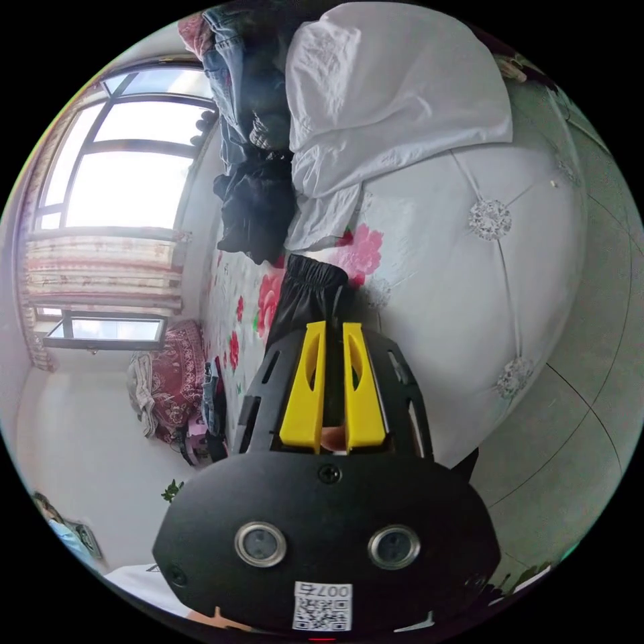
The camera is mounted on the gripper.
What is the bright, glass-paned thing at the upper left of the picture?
A window
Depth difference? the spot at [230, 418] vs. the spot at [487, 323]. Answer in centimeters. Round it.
59
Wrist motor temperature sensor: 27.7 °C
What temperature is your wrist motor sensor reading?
27.7 °C
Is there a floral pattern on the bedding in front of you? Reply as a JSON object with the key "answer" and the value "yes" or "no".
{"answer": "yes"}
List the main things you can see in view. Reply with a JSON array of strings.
["window", "curtain", "bed", "white cloth", "dark clothes", "tiled floor", "gripper"]
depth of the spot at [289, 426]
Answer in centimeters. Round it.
6
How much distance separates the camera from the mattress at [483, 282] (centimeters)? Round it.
10
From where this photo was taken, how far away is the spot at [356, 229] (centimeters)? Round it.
19
